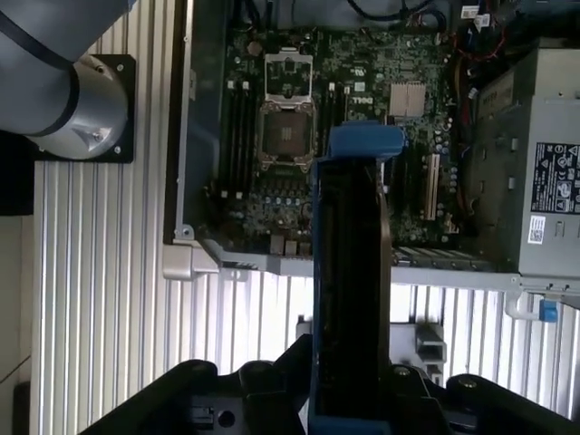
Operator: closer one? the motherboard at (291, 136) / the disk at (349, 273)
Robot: the disk
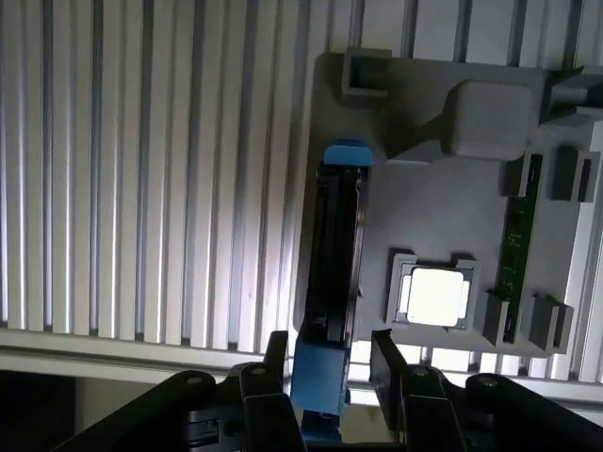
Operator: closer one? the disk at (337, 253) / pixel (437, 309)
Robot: the disk at (337, 253)
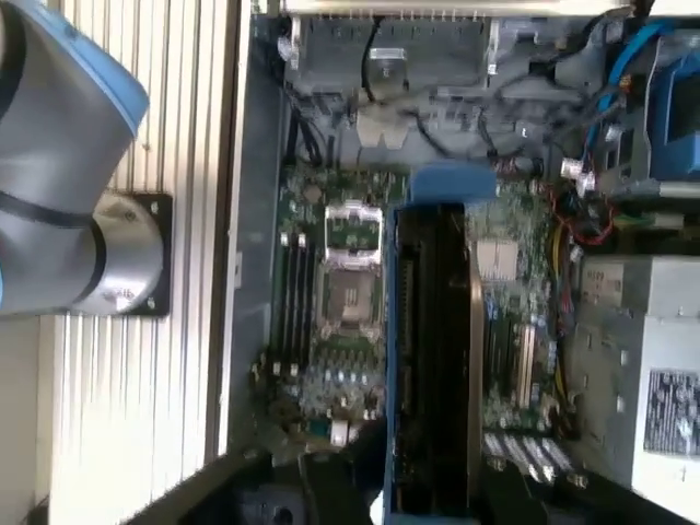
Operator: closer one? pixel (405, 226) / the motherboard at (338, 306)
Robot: pixel (405, 226)
